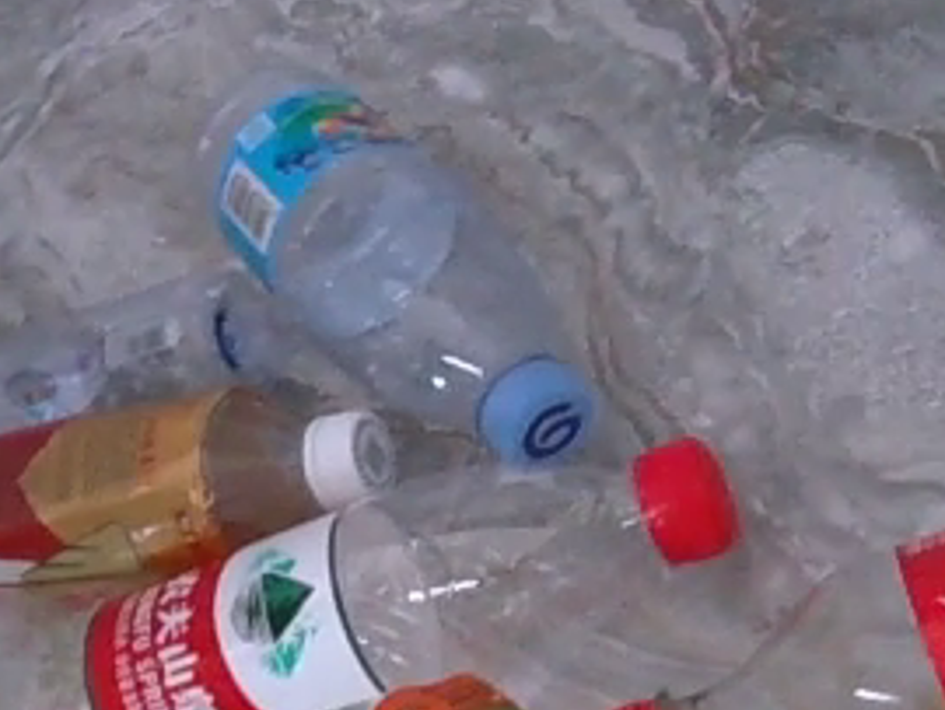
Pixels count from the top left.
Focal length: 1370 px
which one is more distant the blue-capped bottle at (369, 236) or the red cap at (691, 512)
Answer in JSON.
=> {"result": "blue-capped bottle"}
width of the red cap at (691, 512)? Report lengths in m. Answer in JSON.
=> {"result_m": 0.023}
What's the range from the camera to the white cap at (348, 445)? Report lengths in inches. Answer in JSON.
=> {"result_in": 16.5}
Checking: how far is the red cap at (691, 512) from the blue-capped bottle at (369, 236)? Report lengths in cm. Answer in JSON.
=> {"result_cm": 14.4}
